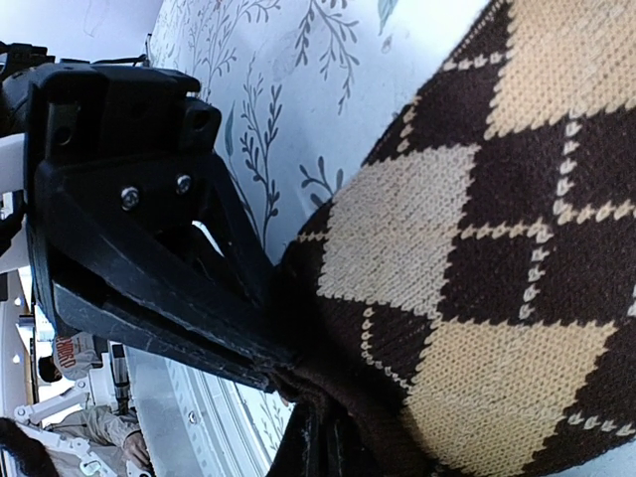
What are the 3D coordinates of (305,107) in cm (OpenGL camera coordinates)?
(-0.5, 4.4, -11.2)

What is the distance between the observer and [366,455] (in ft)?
0.204

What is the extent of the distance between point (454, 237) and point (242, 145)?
115 mm

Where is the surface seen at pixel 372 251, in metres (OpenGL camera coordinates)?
(0.012, -0.004, -0.076)

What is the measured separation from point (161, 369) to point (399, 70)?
320 millimetres

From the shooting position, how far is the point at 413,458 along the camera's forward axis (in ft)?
0.204

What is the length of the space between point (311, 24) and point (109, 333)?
0.127 metres

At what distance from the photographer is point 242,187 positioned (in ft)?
0.482

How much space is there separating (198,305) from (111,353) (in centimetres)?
70.3

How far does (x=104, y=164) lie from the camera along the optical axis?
0.081 metres

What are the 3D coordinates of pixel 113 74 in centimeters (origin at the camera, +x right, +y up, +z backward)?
(-6.2, 4.9, -8.1)

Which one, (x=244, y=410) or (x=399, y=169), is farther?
(x=244, y=410)

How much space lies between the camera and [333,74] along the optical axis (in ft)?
0.329

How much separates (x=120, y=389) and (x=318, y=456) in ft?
2.798

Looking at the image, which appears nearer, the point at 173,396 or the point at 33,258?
the point at 33,258

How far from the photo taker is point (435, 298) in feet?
0.207

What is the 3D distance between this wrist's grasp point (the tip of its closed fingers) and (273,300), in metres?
0.037

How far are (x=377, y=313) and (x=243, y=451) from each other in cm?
13.5

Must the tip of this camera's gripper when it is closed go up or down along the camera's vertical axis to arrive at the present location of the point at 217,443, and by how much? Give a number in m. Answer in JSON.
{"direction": "down", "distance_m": 0.079}

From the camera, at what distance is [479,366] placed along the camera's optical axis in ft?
0.181

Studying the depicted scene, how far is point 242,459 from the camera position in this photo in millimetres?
153

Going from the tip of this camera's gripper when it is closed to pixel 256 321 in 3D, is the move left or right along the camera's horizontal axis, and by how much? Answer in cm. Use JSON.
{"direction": "left", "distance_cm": 1.7}

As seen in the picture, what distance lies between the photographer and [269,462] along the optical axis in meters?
0.132

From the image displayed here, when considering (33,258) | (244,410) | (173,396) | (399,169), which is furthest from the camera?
(173,396)

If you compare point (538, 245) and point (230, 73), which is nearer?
point (538, 245)

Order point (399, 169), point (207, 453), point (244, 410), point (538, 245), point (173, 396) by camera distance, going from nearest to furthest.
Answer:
point (538, 245) < point (399, 169) < point (244, 410) < point (207, 453) < point (173, 396)

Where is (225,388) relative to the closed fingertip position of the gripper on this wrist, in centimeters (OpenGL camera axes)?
(-5.3, -3.1, -7.5)
